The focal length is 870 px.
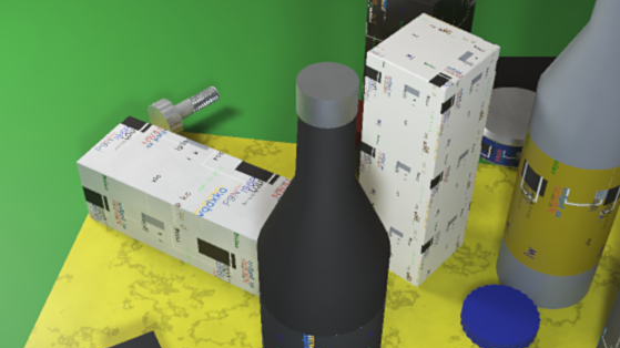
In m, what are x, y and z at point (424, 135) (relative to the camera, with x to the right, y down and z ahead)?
(0.079, -0.026, 0.611)

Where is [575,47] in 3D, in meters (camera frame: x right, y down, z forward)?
(0.170, -0.082, 0.573)

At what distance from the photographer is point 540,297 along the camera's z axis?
690 millimetres

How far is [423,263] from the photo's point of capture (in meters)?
0.695

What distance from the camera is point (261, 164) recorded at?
2.692 feet

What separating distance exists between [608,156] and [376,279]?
0.206 metres

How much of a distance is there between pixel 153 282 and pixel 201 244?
5.5 cm

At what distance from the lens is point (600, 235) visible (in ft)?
2.126

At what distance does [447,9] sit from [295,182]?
0.356 m

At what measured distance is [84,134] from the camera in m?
0.852

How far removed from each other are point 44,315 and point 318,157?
1.172 ft

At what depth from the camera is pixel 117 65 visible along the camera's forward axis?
3.071 ft

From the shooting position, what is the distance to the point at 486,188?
79.8 centimetres

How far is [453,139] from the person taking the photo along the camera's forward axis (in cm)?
62.3

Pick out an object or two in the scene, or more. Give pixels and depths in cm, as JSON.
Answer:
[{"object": "box", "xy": [181, 198], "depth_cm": 68.9}, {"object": "bottle", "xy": [585, 134], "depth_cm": 57.8}]
